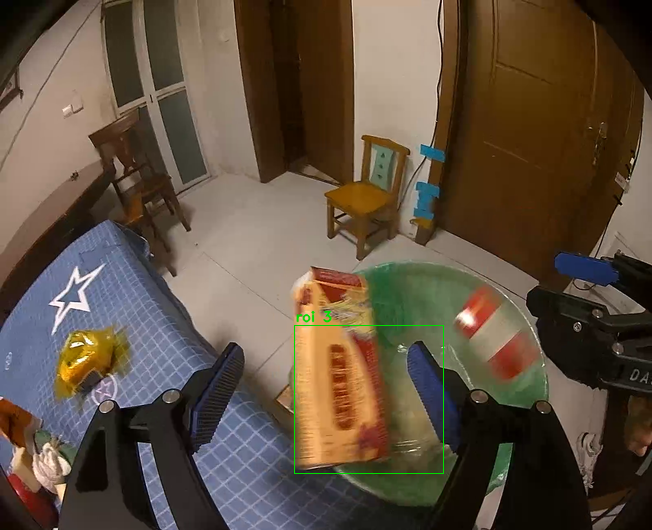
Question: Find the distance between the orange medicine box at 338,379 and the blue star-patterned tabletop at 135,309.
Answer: 0.228 meters

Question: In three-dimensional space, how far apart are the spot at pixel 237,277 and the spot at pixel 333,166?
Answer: 1.105 meters

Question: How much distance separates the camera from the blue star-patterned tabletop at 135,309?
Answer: 0.213 meters

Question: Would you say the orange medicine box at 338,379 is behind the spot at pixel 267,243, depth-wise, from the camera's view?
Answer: no

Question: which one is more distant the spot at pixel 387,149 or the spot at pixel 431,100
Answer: the spot at pixel 387,149

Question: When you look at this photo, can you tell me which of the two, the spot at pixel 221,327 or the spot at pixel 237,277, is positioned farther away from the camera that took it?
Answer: the spot at pixel 237,277

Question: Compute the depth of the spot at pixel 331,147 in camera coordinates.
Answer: 1.606 meters

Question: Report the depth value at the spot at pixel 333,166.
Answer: 1.718 meters

